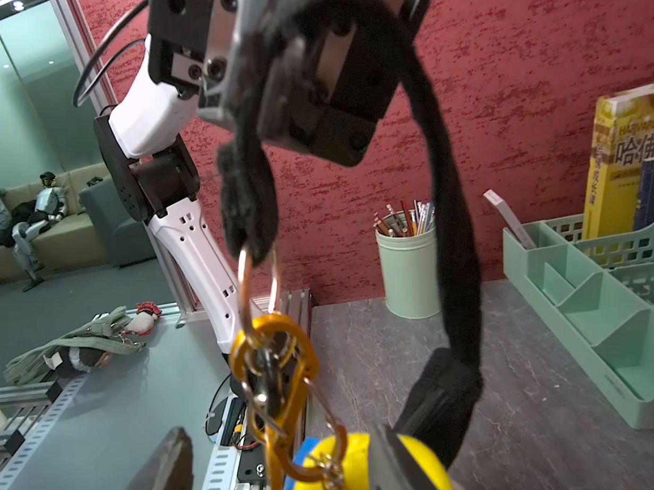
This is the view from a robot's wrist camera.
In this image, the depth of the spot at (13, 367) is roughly 25.3 in.
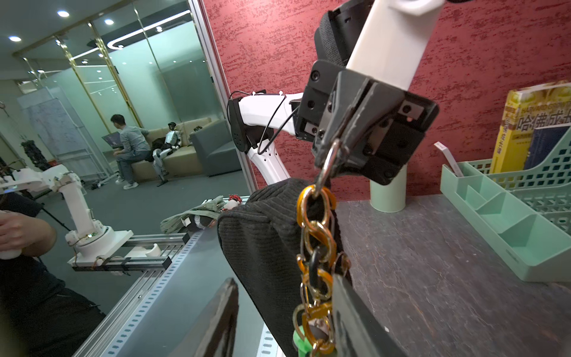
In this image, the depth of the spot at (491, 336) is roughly 13.4 in.
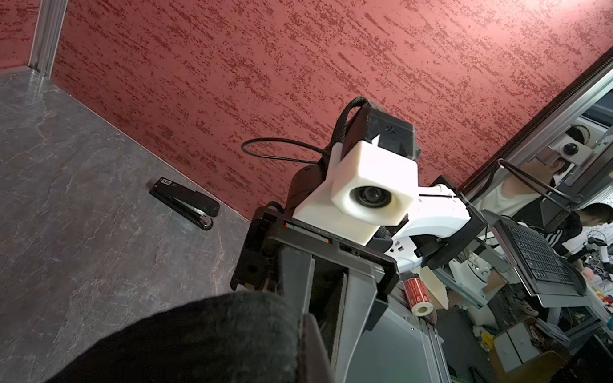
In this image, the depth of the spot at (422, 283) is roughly 40.0 in.
